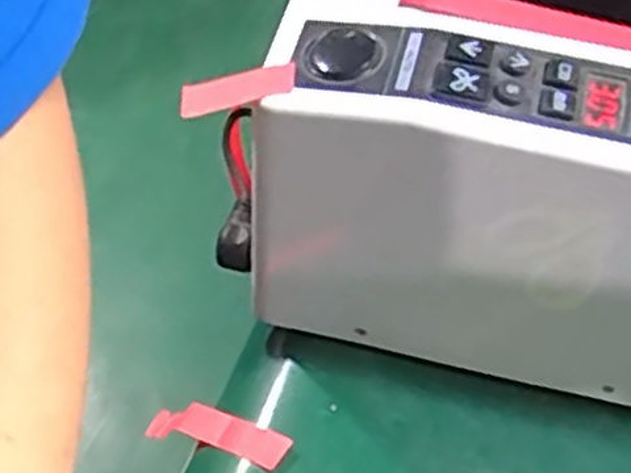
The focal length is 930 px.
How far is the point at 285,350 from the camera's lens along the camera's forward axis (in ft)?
1.391

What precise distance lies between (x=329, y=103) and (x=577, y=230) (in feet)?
0.310

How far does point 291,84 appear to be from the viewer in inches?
12.39

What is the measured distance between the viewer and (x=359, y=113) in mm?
307

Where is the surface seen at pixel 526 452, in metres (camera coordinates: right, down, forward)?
(0.090, 0.092, 0.388)

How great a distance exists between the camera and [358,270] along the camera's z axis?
0.371 metres

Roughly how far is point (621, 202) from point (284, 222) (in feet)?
0.418

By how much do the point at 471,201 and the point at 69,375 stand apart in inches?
5.86

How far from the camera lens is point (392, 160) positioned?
1.036 ft

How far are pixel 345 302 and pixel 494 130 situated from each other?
0.119m

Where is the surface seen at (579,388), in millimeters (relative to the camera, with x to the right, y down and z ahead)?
(114, 66, 396)

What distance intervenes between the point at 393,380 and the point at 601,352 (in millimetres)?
93

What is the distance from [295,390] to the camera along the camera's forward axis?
1.329ft

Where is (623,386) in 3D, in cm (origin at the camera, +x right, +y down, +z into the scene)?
(12.9, 6.3, 38.3)

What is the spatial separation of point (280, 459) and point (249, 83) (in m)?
0.159

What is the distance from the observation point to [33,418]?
9.09 inches

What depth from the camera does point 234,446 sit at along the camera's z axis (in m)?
0.392

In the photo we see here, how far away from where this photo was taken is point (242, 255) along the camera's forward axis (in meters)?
0.404
